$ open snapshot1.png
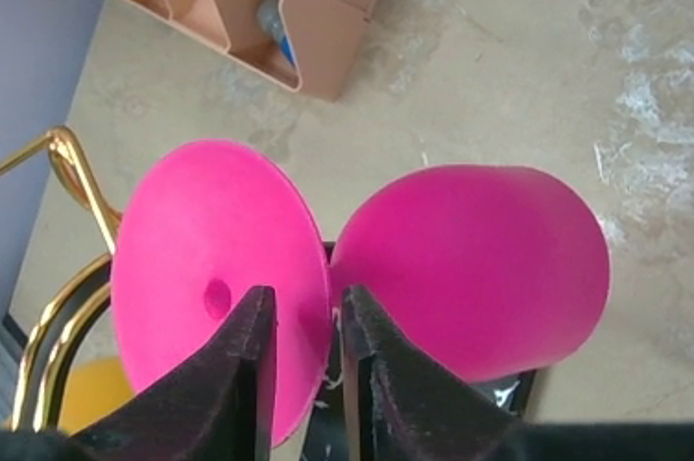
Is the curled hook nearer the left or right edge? Left
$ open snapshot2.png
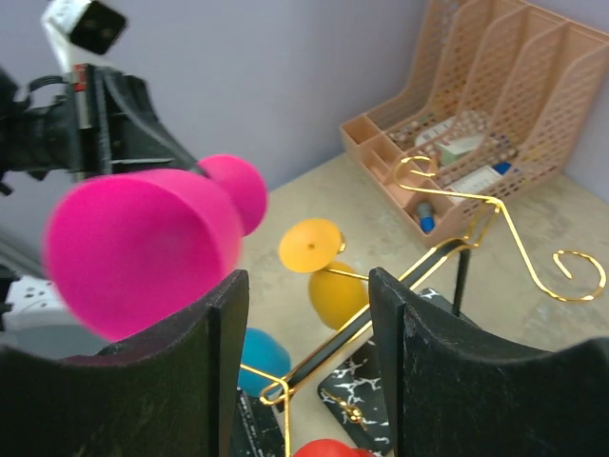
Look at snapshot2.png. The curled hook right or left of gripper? Right
